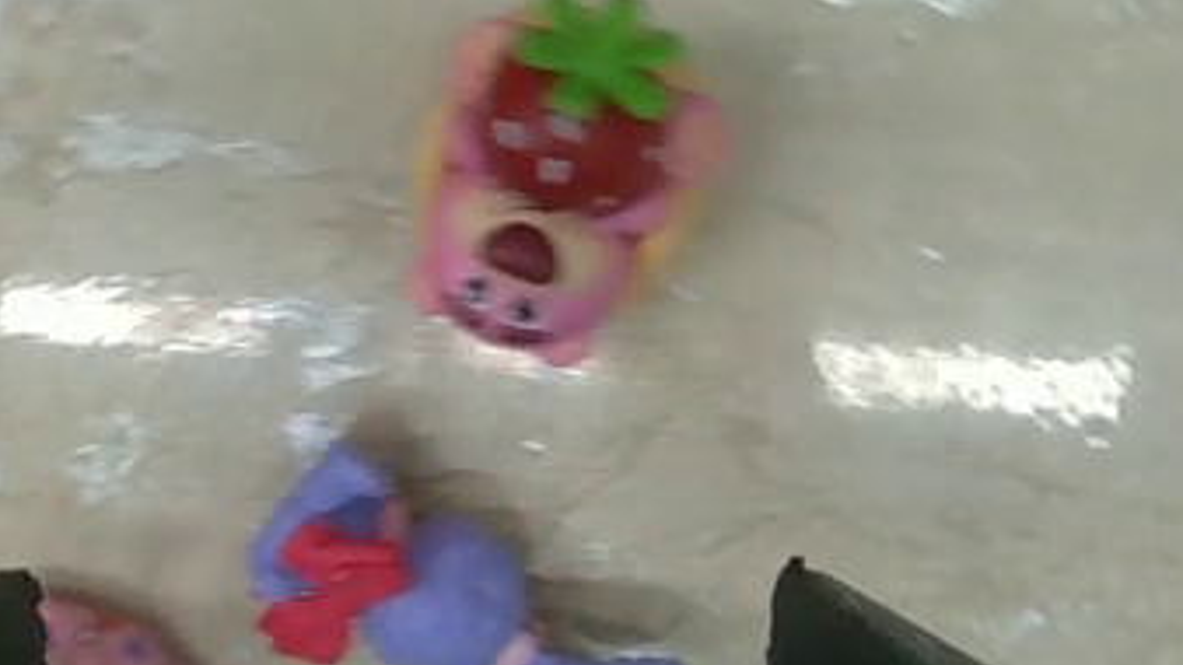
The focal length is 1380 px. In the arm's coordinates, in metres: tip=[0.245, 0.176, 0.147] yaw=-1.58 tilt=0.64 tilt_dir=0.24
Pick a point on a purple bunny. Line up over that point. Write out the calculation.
Purple bunny: pixel (435, 589)
Spot straight below the gripper: (526, 355)
Gap right in the image ~ -0.014 m
Gap up in the image ~ -0.040 m
Image right, in the arm's axes = (cos(yaw), sin(yaw)) = (cos(-1.58), sin(-1.58)) = (-0.009, -1.000)
Image up, in the arm's axes = (-sin(yaw), cos(yaw)) = (1.000, -0.009)
Move = gap right * image right + gap up * image up = -0.014 * (-0.009, -1.000) + (-0.040) * (1.000, -0.009) = (-0.040, 0.014) m
Target = tip + move = (0.245, 0.176) + (-0.040, 0.014) = (0.205, 0.190) m
Distance to move = sqrt((-0.040)**2 + 0.014**2) = 0.042 m
Lined up already (within 0.02 m)? 0.042 >= 0.02, so no
